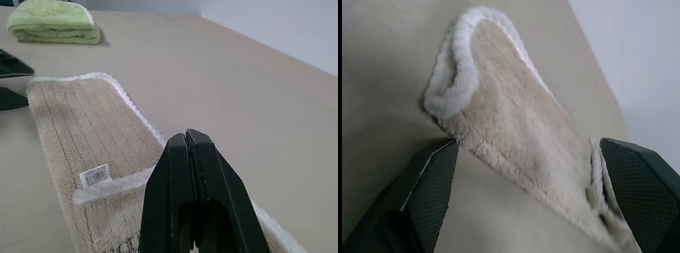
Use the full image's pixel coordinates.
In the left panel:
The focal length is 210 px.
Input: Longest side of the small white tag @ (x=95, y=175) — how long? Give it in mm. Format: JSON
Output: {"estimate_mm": 24}
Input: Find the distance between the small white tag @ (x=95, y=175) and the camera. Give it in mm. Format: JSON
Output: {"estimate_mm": 177}
